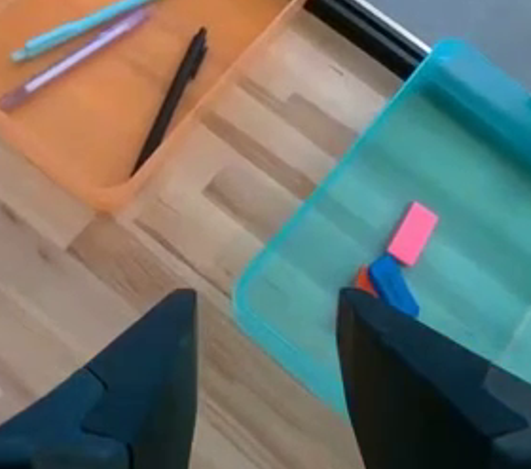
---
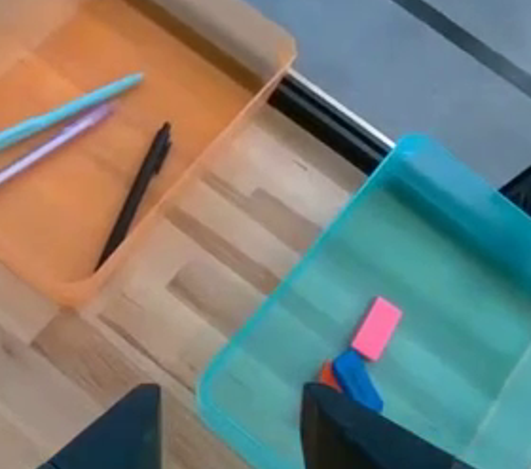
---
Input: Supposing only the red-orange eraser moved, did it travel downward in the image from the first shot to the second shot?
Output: yes
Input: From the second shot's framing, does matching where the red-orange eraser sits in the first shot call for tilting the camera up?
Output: no
